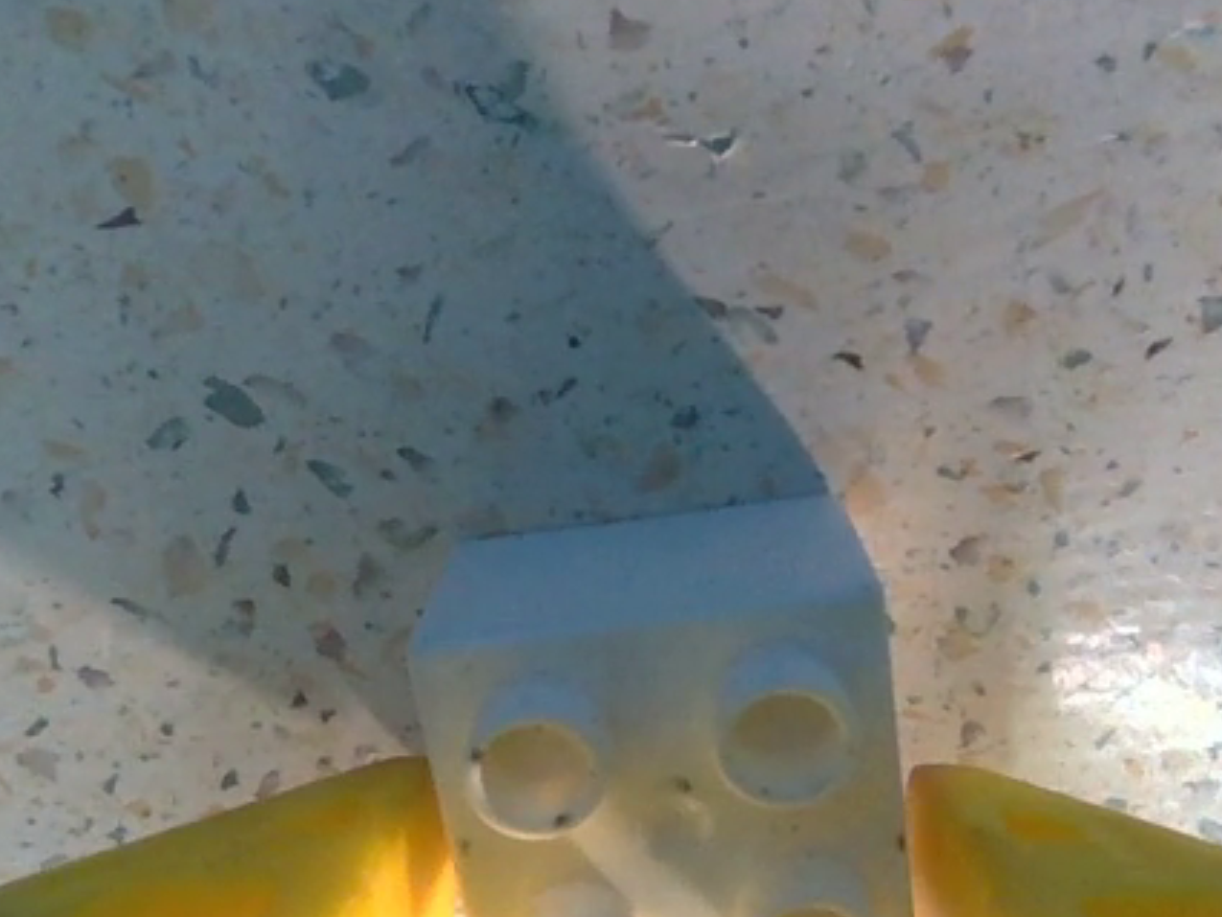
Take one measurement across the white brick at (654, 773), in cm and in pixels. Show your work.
Actual span ≈ 3.1 cm
Endpoints: (442, 801), (895, 742)
Span in the image = sqrt((895 - 442)^2 + (801 - 742)^2) = 457 px
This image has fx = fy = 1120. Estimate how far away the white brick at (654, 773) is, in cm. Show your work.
Distance = focal length * actual span / span in the image = 1120 * 3.1 / 457 = 7.6 cm
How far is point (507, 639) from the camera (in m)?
0.074
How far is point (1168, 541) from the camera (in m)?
0.091
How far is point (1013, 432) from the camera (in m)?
0.089
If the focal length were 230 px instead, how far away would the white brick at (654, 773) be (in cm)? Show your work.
Distance = focal length * actual span / span in the image = 230 * 3.1 / 457 = 1.6 cm
